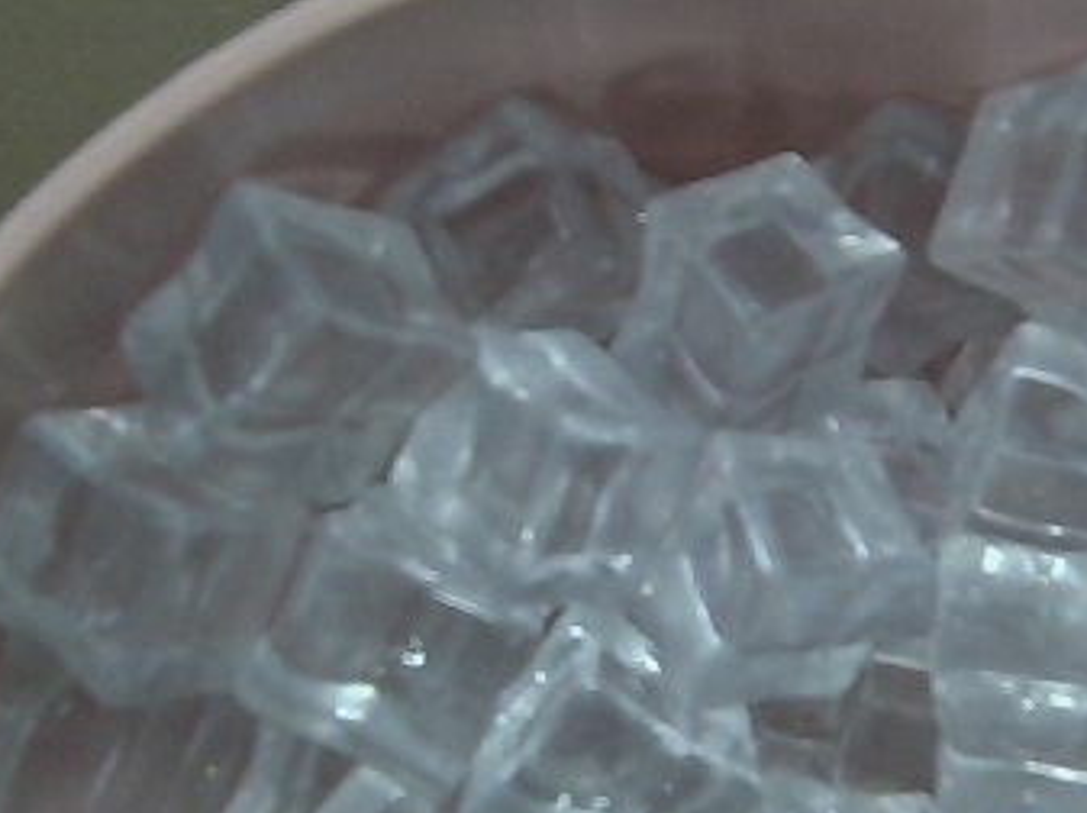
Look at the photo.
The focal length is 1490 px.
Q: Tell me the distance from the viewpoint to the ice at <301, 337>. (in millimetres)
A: 143
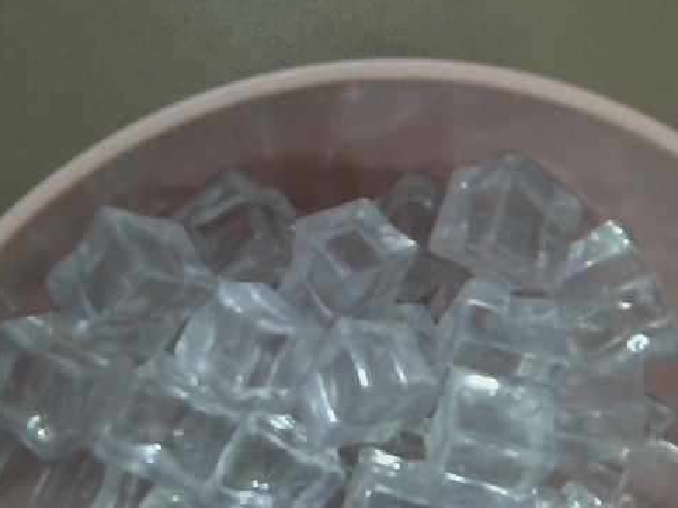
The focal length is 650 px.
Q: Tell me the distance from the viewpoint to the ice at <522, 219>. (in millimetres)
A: 145
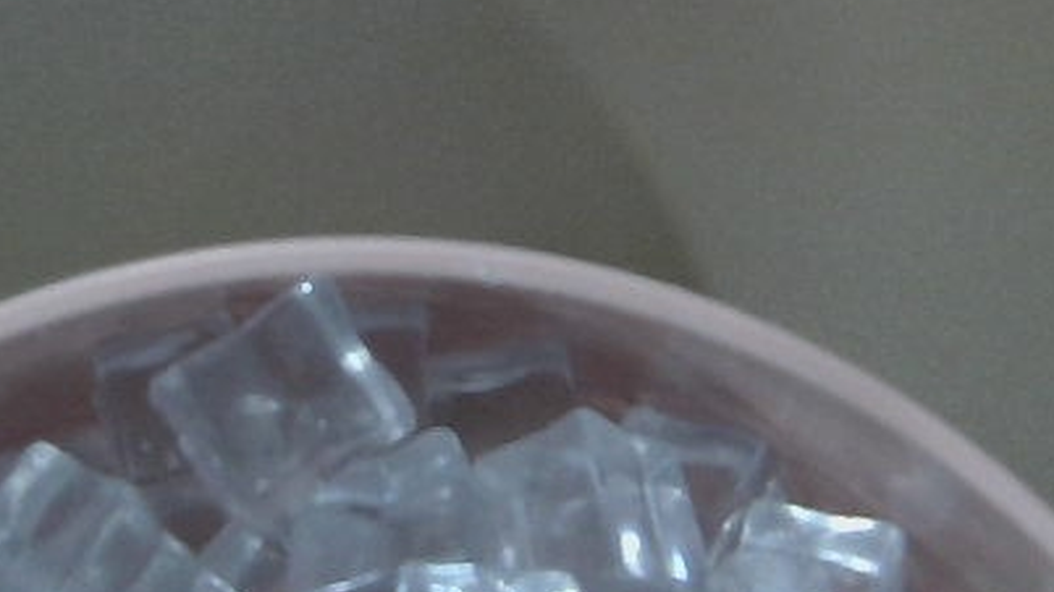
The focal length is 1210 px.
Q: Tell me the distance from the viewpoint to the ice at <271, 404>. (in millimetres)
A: 156
